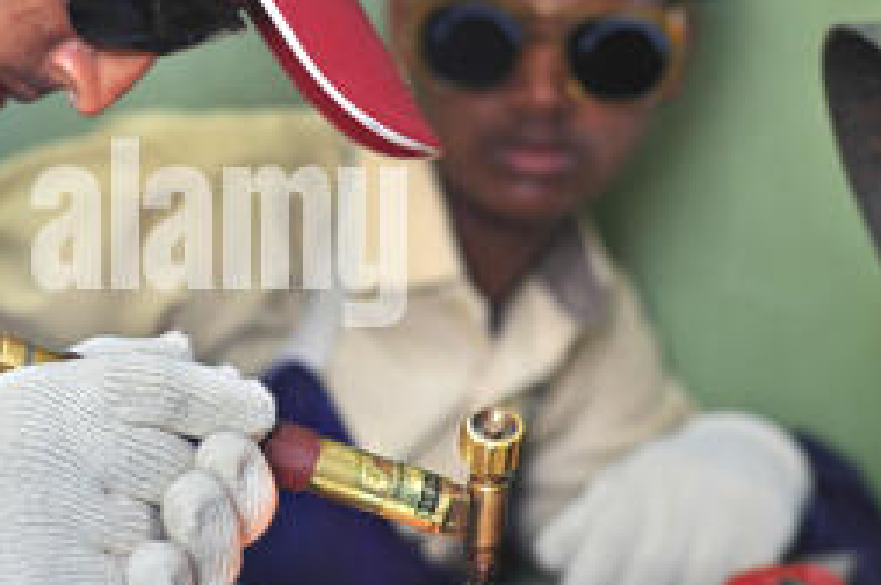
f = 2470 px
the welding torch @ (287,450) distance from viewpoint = 105.4cm
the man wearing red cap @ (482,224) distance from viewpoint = 162.0cm
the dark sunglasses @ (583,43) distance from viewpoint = 148.2cm
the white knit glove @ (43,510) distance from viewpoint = 100.6cm
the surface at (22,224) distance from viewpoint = 142.3cm
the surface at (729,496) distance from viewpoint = 155.6cm
